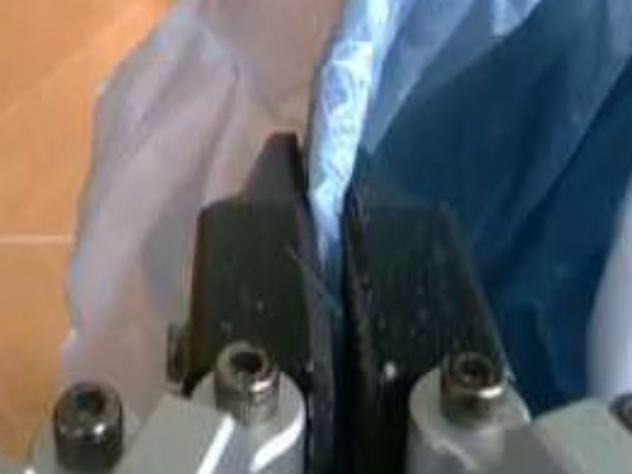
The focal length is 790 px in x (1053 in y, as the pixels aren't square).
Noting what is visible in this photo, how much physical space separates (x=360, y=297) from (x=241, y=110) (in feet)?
0.22

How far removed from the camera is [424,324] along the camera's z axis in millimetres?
99

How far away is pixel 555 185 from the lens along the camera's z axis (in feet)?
0.81

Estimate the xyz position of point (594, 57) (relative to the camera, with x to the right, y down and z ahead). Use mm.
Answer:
(74, -36, 215)

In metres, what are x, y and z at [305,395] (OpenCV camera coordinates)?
(-0.002, 0.014, 0.095)

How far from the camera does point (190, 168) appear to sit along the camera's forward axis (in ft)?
0.53

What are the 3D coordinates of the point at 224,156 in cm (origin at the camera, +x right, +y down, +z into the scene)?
(-1.9, -1.2, 15.8)

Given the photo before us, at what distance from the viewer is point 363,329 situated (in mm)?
100

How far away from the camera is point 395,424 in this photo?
0.10 m

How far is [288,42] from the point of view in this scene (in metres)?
0.16

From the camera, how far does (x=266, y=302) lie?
0.10 m

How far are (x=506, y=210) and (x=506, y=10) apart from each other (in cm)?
8.3

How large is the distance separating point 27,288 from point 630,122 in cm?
46.0

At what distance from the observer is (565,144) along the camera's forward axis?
9.17 inches

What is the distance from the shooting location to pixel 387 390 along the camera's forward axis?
0.308 feet

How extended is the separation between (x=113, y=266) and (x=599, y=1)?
0.425ft
